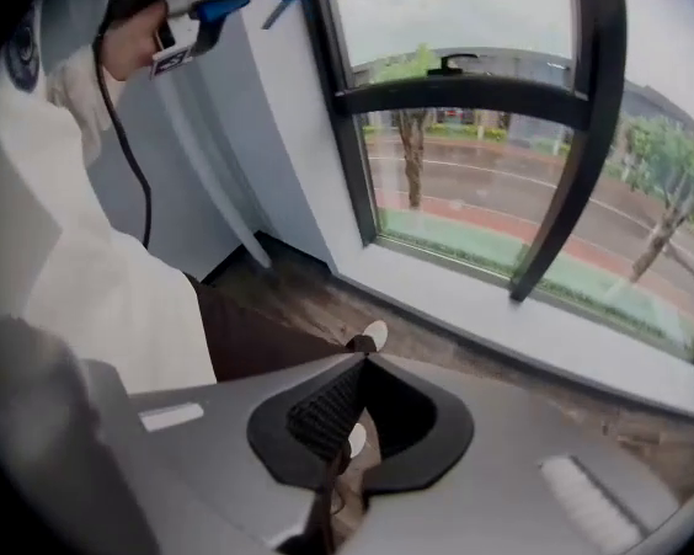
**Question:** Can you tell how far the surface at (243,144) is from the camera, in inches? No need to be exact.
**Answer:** 30 in

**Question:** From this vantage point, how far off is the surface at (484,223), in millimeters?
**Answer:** 695 mm

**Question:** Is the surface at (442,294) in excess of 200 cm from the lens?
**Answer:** no

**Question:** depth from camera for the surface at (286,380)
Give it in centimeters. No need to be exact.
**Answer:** 7 cm

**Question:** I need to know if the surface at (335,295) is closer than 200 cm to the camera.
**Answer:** yes

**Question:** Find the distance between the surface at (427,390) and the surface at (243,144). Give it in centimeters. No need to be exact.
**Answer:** 114 cm

